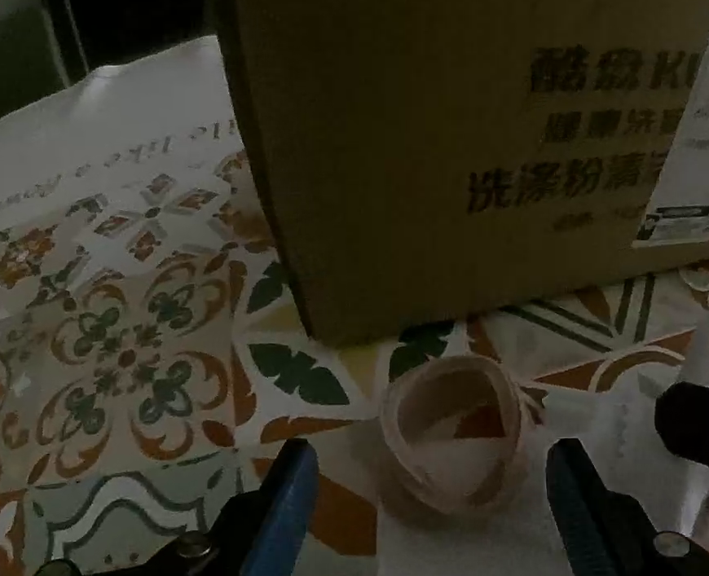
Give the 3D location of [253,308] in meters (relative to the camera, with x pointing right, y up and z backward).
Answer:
(-0.040, -0.008, -0.196)

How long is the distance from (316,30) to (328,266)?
6.8 centimetres

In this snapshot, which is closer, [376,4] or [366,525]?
[376,4]

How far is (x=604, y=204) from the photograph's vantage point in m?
0.142

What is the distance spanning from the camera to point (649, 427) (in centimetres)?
13.1

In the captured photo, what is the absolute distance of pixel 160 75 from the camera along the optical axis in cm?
42.7

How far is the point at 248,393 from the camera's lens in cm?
16.8

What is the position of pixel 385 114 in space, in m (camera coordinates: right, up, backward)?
(0.006, 0.041, -0.112)

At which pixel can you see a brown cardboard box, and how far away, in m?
(519, 93), 0.112 m

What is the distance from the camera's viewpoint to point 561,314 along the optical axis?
0.174 meters

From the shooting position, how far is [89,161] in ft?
1.056

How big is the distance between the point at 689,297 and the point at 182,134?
0.315m

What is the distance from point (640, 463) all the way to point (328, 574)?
0.317 feet

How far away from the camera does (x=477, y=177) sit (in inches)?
5.08

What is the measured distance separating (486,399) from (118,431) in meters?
0.130

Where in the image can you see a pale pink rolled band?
(451,444)

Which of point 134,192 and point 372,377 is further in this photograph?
point 134,192

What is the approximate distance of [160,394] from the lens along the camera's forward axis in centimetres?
17.3

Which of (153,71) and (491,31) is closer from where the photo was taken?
(491,31)
